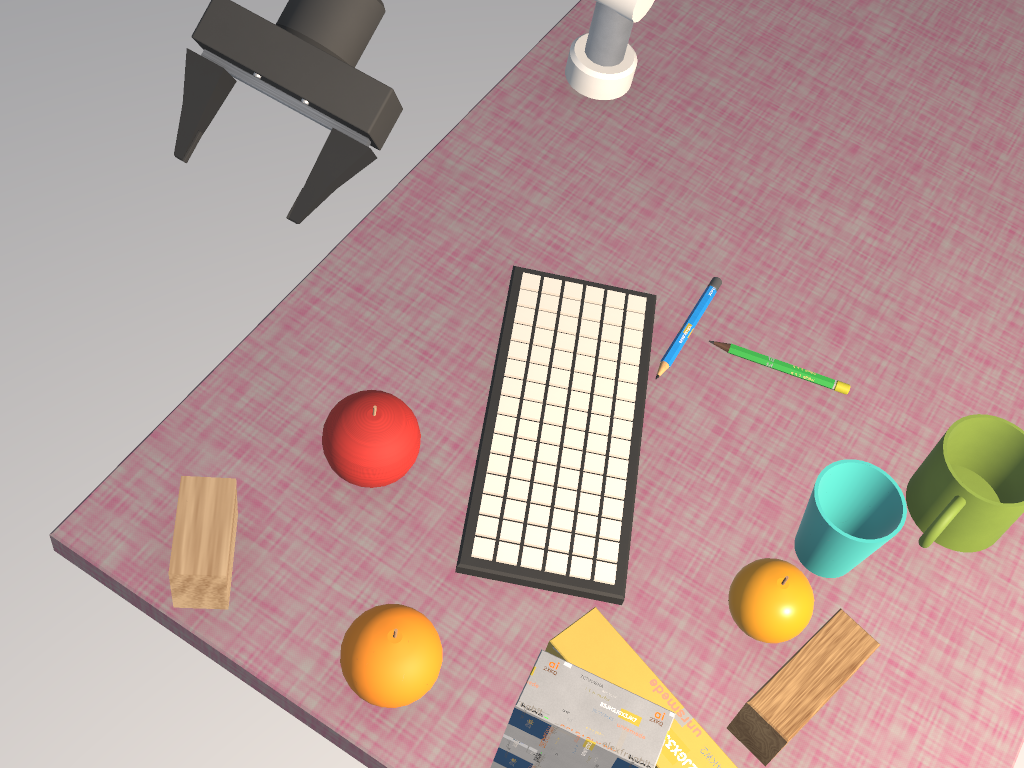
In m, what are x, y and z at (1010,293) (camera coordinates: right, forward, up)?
(0.471, 1.276, 0.086)

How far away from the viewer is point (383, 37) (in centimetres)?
226.6

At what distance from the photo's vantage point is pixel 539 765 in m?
0.858

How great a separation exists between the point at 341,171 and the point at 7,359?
113.1 centimetres

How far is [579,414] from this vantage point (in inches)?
43.60

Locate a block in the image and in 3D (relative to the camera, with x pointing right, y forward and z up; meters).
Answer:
(203, 543), at (-0.218, 0.952, -0.113)

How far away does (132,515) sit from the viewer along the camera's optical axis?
1.018 meters

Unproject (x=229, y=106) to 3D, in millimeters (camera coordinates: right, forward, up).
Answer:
(-445, 2128, 438)

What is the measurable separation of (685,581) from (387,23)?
1492 millimetres

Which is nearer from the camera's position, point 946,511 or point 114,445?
point 946,511

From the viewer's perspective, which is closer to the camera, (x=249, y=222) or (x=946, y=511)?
(x=946, y=511)

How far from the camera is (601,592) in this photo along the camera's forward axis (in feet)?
3.357

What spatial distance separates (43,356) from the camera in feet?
5.977

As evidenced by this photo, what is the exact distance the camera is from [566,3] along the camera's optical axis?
2.382 m

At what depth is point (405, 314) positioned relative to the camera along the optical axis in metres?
1.160

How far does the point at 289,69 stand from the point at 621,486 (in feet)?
1.417

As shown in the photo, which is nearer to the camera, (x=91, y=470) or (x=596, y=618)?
(x=596, y=618)

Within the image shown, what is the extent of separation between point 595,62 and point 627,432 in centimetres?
41.5
